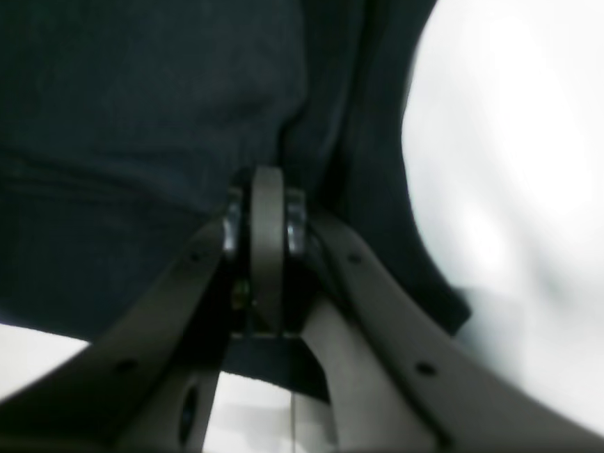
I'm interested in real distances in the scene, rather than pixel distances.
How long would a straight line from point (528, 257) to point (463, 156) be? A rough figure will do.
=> About 2in
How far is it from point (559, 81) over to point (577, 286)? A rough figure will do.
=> About 3in
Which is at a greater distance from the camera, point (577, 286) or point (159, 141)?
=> Point (159, 141)
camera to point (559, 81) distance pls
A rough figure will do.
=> About 6in
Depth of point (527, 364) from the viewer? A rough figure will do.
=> About 6in
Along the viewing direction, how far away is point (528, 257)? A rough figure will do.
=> About 6in
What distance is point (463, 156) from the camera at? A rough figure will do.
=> About 6in
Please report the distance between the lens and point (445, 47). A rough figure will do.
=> About 6in
